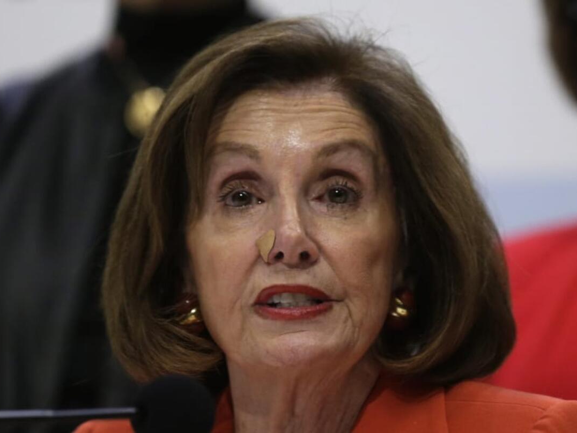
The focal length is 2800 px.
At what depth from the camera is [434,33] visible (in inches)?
309

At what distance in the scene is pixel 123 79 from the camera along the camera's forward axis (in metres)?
8.03

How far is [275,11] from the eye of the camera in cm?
851

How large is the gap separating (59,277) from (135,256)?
2.09 metres

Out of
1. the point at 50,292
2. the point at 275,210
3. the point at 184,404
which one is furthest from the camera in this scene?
the point at 50,292

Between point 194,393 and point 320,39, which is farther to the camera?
point 320,39

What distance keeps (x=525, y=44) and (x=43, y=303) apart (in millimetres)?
1535

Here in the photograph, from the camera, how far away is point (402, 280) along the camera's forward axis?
17.4 ft

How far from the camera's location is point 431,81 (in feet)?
25.3

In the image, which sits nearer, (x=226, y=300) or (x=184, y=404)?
(x=184, y=404)

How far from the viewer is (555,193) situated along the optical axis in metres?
7.95

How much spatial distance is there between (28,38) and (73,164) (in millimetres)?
1434

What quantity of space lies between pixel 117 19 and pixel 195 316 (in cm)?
299

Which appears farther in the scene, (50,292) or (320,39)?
(50,292)

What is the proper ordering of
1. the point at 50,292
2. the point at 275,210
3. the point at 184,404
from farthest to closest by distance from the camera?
the point at 50,292 → the point at 275,210 → the point at 184,404

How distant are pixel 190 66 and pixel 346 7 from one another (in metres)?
2.37

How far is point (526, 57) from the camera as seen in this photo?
25.6 feet

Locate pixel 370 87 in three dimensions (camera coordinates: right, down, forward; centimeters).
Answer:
(15, -24, 527)

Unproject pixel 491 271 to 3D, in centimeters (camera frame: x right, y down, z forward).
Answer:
(38, 10, 520)

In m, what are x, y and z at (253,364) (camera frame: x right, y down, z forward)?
(-0.06, 0.26, 5.02)

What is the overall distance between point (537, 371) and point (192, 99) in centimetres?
136

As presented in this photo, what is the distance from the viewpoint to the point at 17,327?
748cm

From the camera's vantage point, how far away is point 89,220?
7.53m
